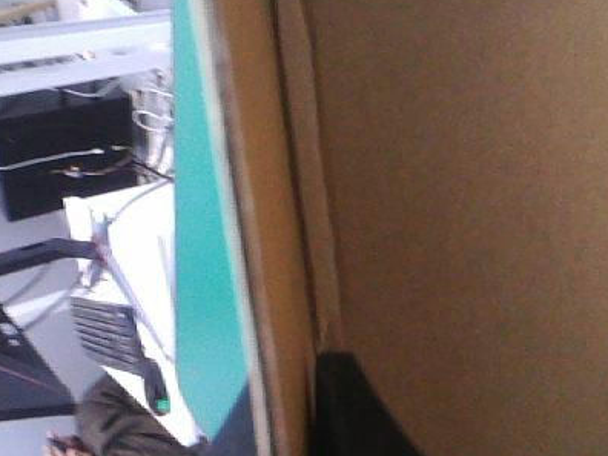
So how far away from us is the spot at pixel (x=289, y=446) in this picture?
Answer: about 3.5 in
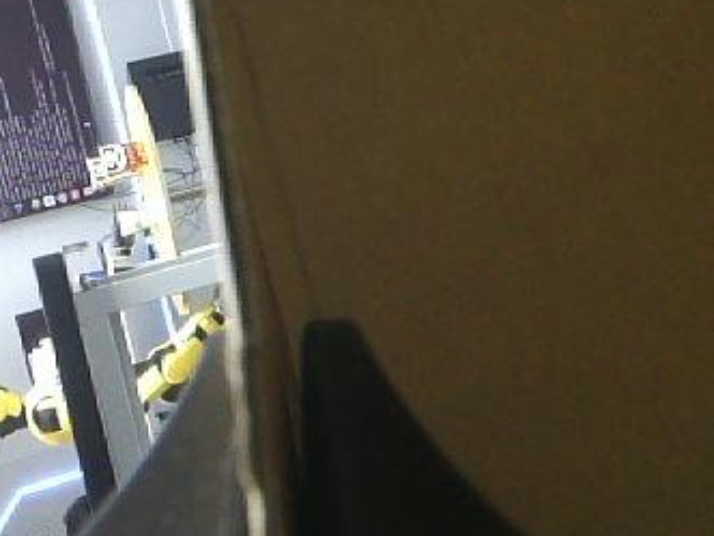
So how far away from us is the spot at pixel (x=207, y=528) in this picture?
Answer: about 3.1 in
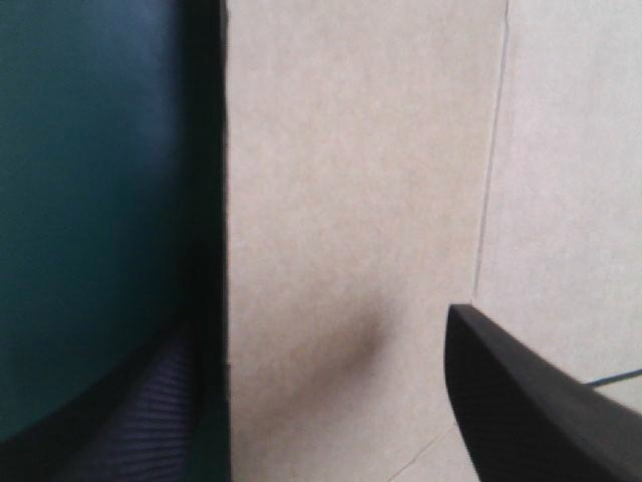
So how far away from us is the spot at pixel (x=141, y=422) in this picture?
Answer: about 3.3 in
